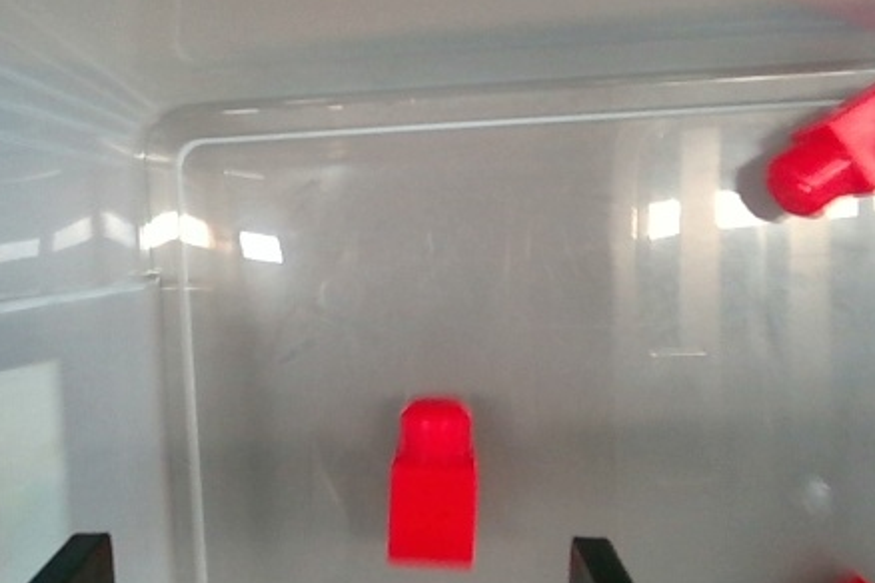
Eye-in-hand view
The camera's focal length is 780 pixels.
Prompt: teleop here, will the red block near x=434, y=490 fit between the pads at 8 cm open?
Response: Yes

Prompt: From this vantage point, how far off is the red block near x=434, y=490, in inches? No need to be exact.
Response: Looks like 11 in.

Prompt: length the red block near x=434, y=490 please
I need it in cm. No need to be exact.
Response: Somewhere around 6 cm.

